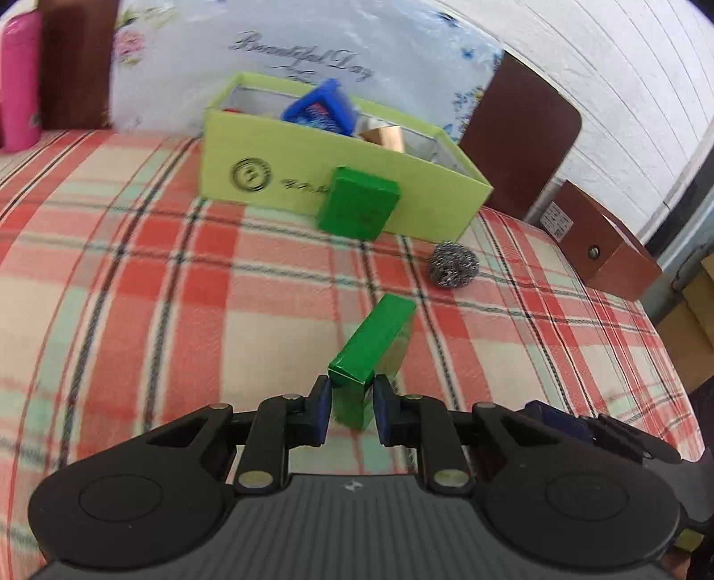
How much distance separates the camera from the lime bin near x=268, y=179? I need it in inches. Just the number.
10.6

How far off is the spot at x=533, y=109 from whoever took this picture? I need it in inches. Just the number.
15.1

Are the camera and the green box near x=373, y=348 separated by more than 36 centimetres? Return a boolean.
false

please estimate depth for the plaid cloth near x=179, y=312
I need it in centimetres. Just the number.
19.8

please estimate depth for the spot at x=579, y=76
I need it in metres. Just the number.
0.352

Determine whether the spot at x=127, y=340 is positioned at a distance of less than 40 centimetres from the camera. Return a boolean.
true

